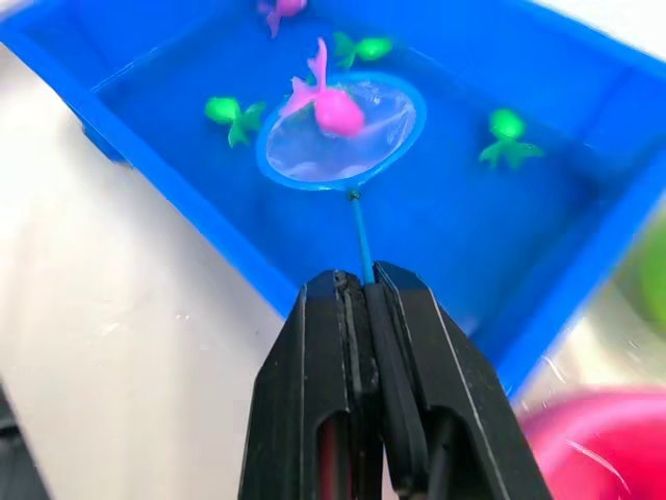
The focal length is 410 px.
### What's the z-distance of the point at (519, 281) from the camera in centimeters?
around 20.1cm

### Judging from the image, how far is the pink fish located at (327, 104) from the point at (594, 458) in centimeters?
around 19.3cm

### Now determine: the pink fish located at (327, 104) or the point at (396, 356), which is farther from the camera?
the pink fish located at (327, 104)

